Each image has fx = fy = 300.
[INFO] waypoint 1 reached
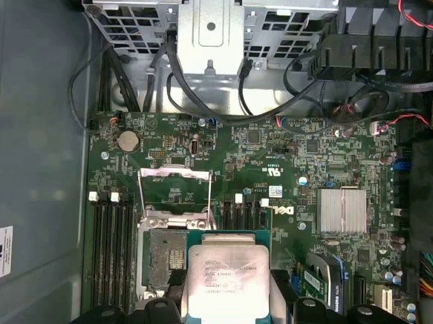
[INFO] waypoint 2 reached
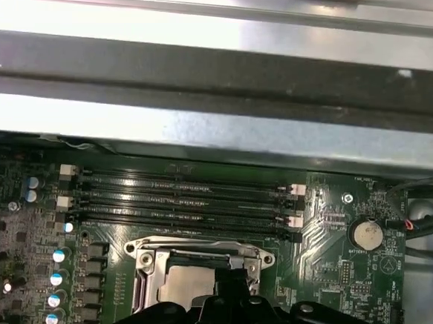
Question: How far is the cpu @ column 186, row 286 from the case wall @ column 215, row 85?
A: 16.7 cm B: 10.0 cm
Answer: A

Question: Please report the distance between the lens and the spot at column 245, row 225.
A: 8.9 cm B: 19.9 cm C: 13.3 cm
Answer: B

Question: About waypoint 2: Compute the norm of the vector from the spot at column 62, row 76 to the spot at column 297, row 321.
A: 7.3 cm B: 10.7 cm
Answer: B

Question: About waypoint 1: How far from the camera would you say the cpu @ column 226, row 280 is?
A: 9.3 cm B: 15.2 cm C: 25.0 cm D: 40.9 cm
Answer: B

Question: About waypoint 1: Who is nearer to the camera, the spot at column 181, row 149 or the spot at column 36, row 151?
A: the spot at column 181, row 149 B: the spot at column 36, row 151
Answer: B

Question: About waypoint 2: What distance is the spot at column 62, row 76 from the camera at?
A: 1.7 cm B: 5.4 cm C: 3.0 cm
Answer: B

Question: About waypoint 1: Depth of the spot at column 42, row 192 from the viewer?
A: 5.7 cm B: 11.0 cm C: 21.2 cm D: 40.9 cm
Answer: C

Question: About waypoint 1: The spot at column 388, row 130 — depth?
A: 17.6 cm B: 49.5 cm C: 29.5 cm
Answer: C

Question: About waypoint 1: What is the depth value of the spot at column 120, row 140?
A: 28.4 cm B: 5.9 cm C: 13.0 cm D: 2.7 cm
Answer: A

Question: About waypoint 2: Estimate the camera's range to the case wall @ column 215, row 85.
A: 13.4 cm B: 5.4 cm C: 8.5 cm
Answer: B

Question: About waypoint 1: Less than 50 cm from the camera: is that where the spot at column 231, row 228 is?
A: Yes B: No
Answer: A

